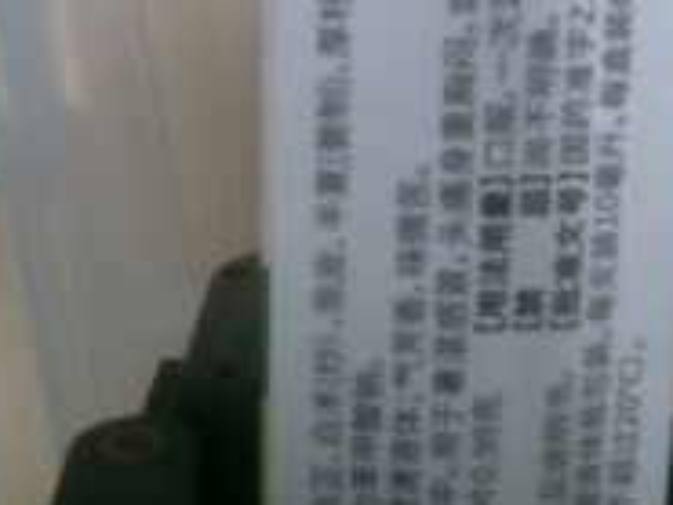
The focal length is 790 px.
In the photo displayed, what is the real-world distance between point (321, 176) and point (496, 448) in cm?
2.7

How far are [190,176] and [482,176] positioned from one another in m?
0.164

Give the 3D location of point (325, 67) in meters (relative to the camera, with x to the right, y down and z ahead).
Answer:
(-0.001, -0.014, 0.061)

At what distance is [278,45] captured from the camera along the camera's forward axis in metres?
0.061

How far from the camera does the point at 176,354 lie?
222 millimetres

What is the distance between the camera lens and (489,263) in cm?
6.5

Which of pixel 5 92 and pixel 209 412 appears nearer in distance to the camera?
pixel 209 412

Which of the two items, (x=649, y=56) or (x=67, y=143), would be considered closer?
(x=649, y=56)

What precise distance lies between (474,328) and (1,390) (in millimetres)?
191

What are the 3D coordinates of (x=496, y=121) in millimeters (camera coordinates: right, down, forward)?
(13, -10, 63)

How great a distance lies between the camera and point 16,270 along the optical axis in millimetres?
218

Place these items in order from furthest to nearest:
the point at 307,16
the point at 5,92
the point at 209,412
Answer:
the point at 5,92, the point at 209,412, the point at 307,16

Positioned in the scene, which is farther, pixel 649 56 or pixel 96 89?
pixel 96 89

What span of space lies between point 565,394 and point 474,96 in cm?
2.6

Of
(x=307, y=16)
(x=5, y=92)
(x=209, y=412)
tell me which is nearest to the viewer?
(x=307, y=16)

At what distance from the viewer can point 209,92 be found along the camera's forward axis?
0.217 metres

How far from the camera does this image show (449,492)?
0.067 m

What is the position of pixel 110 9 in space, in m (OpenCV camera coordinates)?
(-0.062, -0.067, 0.215)

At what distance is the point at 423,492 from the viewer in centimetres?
6.7

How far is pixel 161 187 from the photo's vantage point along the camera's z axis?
218 millimetres

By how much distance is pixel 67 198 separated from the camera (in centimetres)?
21.8
